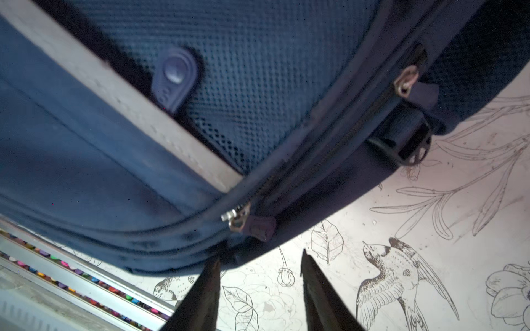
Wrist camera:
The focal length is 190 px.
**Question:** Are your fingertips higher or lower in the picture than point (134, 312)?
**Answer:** The fingertips are higher in the picture.

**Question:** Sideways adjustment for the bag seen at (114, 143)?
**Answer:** About 51 millimetres to the left, I think.

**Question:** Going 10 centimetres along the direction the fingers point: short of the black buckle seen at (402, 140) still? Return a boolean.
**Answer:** False

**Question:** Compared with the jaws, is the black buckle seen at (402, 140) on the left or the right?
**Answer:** The answer is right.

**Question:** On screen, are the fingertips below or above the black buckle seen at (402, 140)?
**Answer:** The fingertips appear below the black buckle seen at (402, 140) in the photo.

